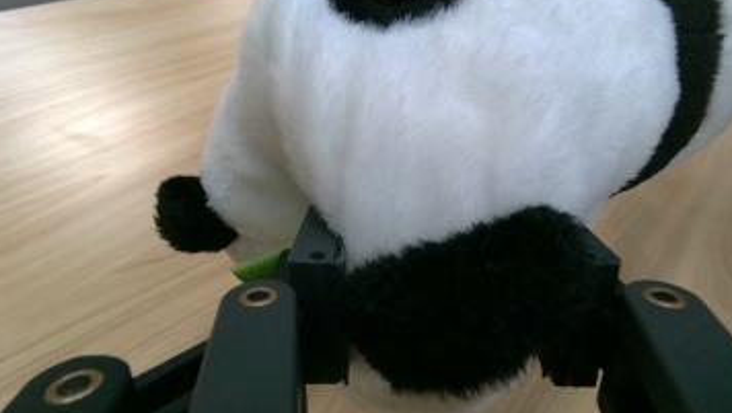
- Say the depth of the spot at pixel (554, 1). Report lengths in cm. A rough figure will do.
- About 8 centimetres.
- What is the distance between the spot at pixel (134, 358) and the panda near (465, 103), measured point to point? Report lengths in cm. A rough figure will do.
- About 16 centimetres.
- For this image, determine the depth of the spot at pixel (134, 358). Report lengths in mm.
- About 174 millimetres.
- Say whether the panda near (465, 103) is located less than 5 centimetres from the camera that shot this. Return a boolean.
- False
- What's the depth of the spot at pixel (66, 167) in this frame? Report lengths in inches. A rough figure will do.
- About 9 inches.
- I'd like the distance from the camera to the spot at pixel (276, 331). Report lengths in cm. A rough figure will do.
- About 7 centimetres.
